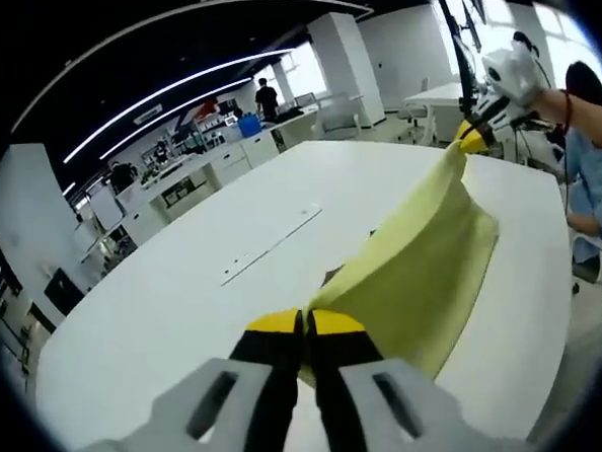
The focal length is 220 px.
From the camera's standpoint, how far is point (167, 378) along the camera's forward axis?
0.240 meters

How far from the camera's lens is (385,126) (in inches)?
139.13

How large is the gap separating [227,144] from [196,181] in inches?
85.96

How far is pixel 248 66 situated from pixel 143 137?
3.883m

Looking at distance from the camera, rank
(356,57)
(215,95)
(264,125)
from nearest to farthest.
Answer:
(264,125)
(356,57)
(215,95)

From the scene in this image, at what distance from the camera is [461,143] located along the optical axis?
8.99 inches

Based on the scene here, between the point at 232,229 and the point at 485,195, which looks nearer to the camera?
the point at 485,195

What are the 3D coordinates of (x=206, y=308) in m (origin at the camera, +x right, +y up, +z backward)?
(-0.181, -0.159, -0.360)

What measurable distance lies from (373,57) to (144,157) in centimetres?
653.9

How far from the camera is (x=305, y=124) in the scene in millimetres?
2757

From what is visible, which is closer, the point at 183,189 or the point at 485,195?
the point at 485,195

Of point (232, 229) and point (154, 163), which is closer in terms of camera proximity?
point (232, 229)

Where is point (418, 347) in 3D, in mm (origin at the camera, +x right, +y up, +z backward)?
(128, -135, -182)

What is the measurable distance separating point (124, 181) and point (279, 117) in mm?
3074

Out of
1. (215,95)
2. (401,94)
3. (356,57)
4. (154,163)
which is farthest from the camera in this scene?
(215,95)

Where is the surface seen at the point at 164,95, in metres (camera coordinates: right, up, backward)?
(-3.586, 3.369, -3.960)

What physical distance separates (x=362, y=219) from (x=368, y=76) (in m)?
4.483

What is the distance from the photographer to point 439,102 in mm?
1410

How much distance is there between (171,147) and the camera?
468.4 cm

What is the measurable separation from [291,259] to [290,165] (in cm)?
55.5

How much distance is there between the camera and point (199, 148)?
4811 millimetres

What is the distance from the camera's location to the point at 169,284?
1.518ft

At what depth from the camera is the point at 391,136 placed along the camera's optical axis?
2.947 meters
